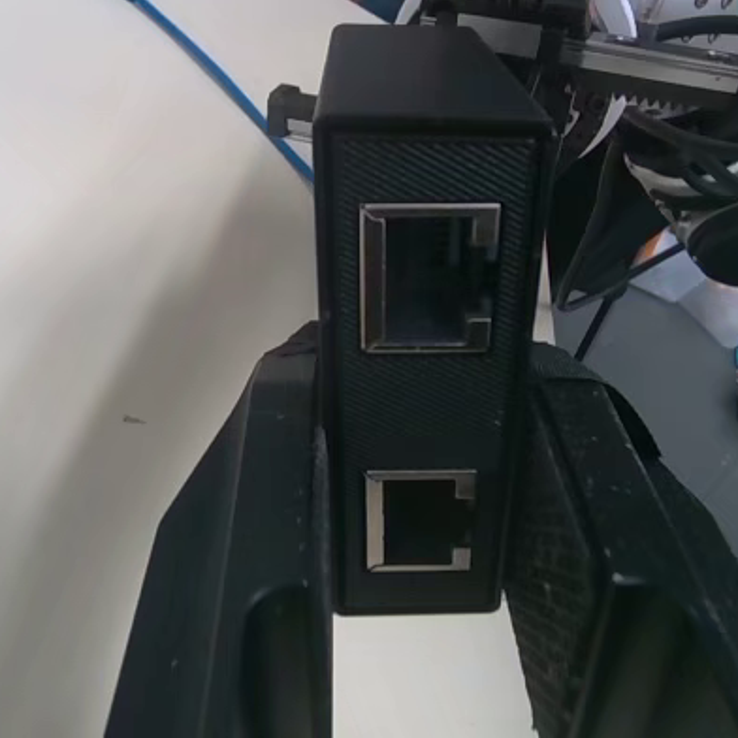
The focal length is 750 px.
What's the minimum gripper opening that fits around the small black box? Use centimeters.
2.1 cm
How much does the small black box measure along its longest side?
a: 10.4 cm b: 7.3 cm c: 5.1 cm
b
Tell me the distance from the viewpoint to the small black box.
a: 11.9 cm b: 7.2 cm
b
